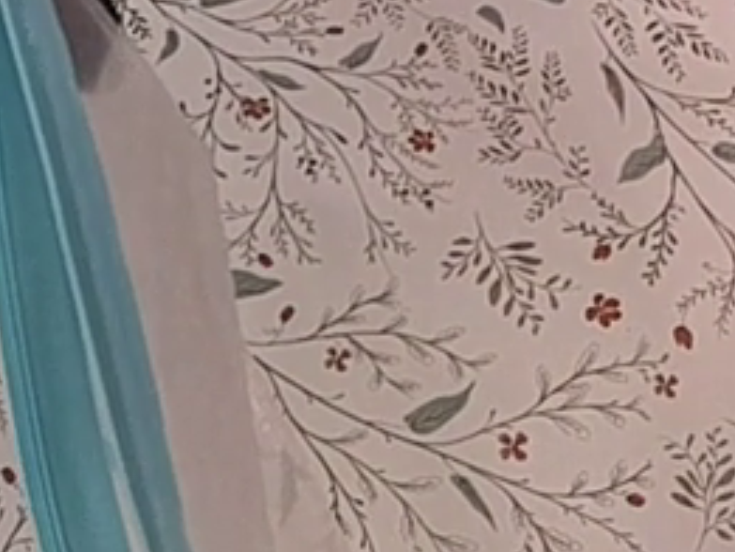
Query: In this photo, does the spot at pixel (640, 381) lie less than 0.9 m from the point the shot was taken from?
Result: yep
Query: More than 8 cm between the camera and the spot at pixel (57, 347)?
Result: yep
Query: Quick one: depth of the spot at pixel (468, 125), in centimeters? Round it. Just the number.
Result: 49
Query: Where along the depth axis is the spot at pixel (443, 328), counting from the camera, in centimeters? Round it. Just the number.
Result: 43
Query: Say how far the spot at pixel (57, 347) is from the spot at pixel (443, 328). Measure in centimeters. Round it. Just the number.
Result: 34
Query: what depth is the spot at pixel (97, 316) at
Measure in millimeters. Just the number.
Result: 106
